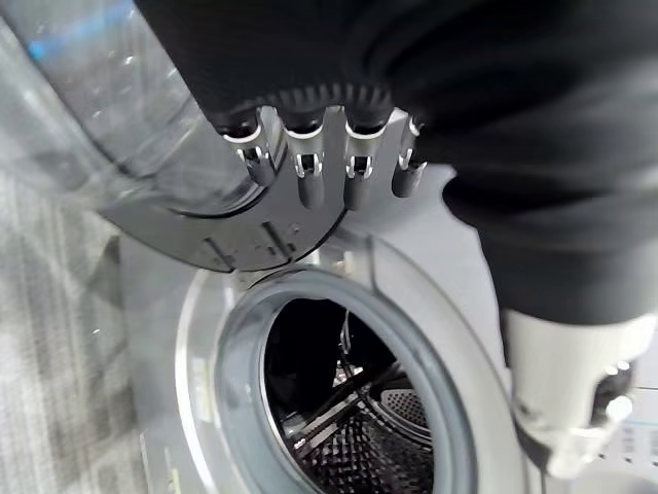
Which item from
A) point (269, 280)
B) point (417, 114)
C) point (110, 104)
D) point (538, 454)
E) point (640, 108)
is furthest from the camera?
point (269, 280)

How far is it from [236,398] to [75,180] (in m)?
0.318

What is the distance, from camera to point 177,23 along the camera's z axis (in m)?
0.063

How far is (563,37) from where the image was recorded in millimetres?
43

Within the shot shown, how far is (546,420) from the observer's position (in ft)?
0.287

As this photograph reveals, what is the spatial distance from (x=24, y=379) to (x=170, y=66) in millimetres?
518

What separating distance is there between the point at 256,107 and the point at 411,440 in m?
0.731

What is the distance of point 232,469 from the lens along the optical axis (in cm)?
42.9

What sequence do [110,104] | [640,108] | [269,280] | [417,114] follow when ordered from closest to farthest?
[640,108] → [417,114] → [110,104] → [269,280]

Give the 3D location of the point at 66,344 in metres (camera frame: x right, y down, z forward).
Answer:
(-0.430, 0.124, 0.513)

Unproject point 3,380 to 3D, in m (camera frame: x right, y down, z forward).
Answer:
(-0.474, 0.162, 0.452)

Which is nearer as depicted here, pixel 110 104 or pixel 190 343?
pixel 110 104

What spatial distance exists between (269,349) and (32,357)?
0.360 m

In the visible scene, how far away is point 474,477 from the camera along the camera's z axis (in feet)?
0.874

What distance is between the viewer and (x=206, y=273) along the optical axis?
0.430 m

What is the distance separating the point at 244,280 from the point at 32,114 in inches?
9.44

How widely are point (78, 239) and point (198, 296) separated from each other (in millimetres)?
273

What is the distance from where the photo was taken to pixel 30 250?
0.488 m

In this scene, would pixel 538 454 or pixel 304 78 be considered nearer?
pixel 304 78

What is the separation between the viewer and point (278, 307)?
1.359 ft

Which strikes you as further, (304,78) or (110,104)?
(110,104)

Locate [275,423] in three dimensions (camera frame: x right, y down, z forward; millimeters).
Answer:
(-88, 225, 461)

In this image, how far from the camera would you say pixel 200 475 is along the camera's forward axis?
0.461 meters
